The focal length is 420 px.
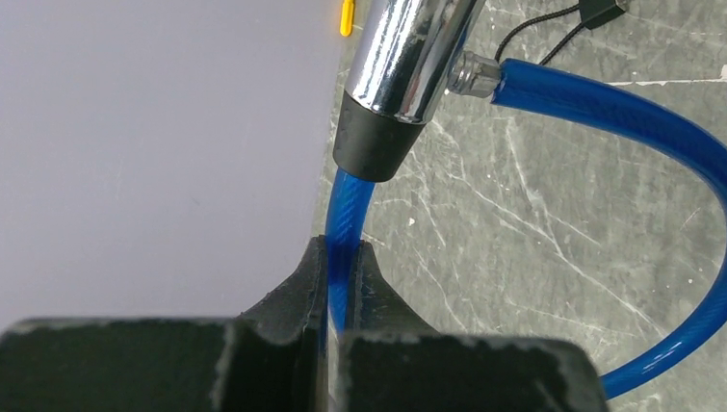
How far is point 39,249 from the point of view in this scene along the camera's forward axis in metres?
0.57

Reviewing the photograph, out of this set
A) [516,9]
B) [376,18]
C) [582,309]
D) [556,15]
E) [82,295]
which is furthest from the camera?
[82,295]

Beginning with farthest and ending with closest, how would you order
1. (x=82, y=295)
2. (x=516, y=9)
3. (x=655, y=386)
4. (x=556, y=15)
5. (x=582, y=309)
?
(x=82, y=295), (x=516, y=9), (x=556, y=15), (x=582, y=309), (x=655, y=386)

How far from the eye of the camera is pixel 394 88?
9.4cm

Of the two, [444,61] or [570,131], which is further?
[570,131]

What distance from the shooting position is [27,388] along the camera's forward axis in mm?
31

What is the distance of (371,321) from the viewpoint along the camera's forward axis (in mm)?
79

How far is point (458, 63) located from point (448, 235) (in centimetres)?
42.7

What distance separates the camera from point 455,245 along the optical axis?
0.50 m

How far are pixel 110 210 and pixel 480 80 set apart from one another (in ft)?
2.14

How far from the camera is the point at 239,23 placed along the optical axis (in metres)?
0.65

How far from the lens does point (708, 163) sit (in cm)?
11.7

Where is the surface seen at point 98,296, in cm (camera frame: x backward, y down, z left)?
(-62.7, 13.8, 40.1)

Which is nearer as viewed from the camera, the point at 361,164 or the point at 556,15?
the point at 361,164

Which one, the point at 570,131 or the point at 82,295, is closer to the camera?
the point at 570,131

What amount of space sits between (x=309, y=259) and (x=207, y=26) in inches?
24.72

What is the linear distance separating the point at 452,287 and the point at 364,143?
0.42 metres

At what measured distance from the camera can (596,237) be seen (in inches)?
14.42

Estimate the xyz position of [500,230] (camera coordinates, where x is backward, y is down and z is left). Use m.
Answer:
(-0.449, 0.026, -0.148)

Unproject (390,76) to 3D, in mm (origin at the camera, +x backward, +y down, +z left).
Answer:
(-93, -29, -6)

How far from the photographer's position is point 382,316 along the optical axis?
8.2 cm

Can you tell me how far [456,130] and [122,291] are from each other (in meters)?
0.55

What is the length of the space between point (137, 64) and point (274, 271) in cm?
40.9
